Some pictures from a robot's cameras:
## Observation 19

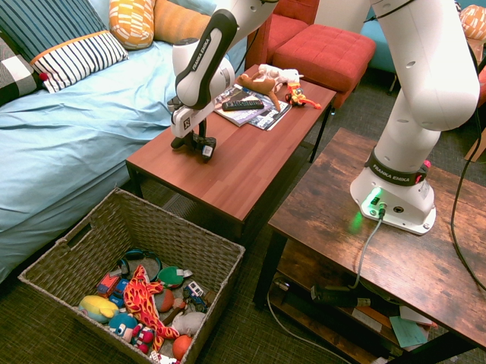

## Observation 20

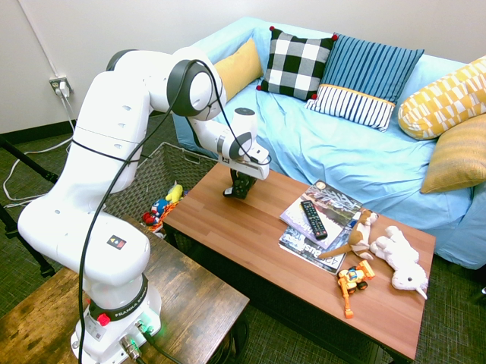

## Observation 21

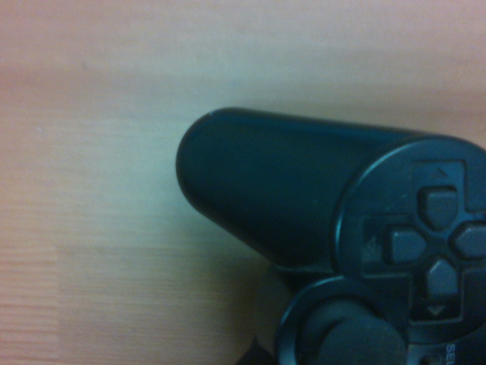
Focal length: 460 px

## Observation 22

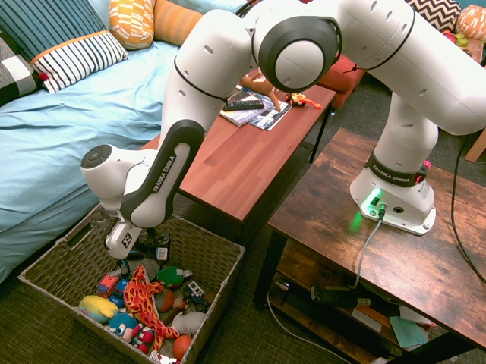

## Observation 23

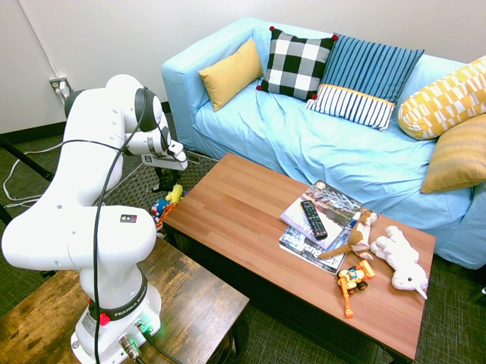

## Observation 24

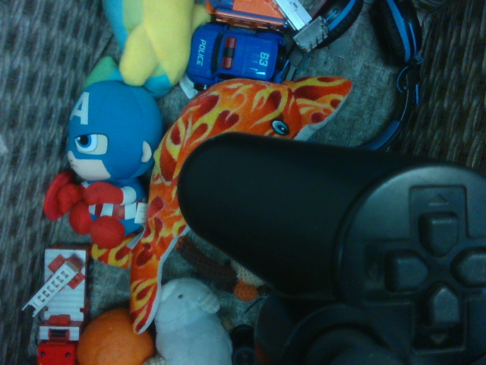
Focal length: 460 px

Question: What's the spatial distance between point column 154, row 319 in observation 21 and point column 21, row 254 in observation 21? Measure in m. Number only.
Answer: 0.042

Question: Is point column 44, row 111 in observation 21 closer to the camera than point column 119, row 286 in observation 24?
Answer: yes

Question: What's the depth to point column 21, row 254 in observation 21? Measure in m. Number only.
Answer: 0.133

